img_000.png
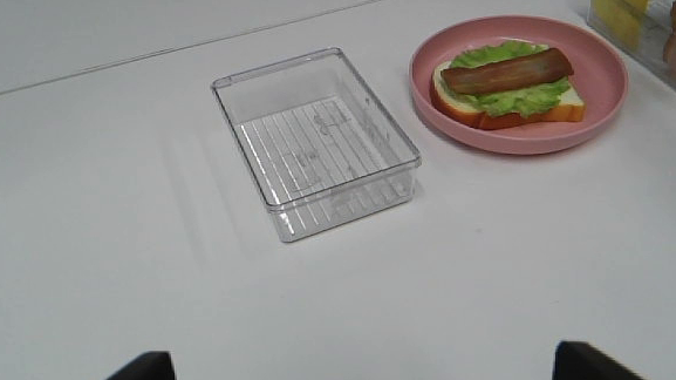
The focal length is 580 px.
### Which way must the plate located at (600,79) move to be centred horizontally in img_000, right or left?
Left

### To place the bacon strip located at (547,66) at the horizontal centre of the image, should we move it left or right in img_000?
Left

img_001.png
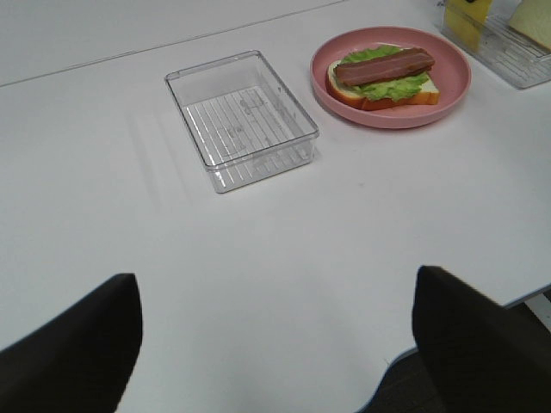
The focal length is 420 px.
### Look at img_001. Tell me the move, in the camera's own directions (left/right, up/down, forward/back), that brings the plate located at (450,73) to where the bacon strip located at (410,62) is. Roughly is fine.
6 cm left; 1 cm up; 2 cm back

